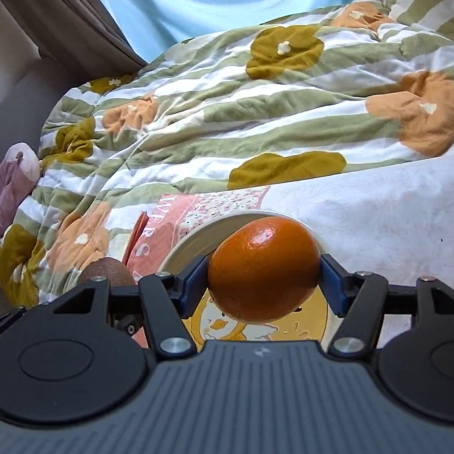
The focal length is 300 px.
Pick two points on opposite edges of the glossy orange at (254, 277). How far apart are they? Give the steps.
Real size ≈ 5.2 cm
Opposite edges: (215, 303), (314, 239)
Size in the image = √((314 - 215)² + (303 - 239)²) = 118 px
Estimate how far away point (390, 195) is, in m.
0.29
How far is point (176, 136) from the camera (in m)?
0.80
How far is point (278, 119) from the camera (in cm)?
70.6
